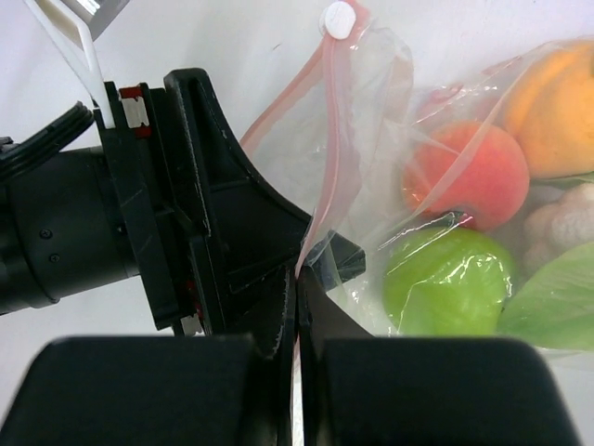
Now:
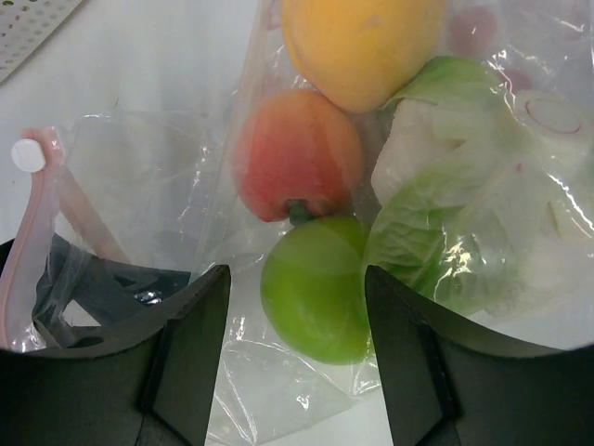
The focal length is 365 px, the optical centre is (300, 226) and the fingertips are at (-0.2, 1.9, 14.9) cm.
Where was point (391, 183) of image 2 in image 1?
[581, 237]
